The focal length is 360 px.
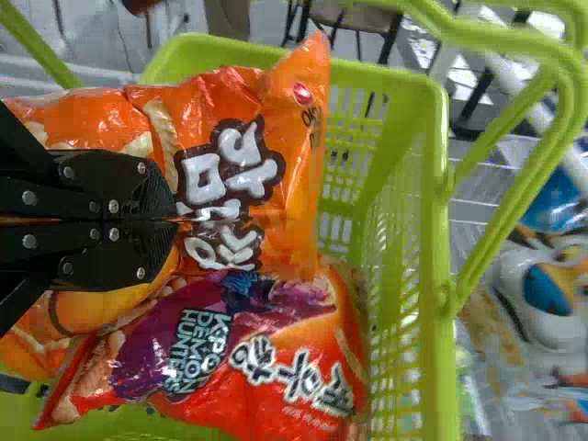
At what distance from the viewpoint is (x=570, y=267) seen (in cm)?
33.2

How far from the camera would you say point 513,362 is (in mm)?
365

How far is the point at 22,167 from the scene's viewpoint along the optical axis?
107 millimetres

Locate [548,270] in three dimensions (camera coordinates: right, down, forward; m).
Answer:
(0.242, 0.051, 0.346)

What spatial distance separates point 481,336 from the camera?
15.91 inches

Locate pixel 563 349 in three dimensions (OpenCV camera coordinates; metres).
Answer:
(0.240, 0.119, 0.324)

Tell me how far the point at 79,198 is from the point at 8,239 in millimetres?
29

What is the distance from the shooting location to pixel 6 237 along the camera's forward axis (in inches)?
3.77

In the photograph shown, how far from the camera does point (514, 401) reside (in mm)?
375

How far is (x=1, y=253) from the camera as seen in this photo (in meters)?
0.094

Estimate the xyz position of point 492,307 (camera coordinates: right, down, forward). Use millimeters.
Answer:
(213, 98, 393)

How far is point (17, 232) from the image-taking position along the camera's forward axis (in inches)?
3.91

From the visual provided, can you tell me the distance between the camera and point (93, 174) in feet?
0.422
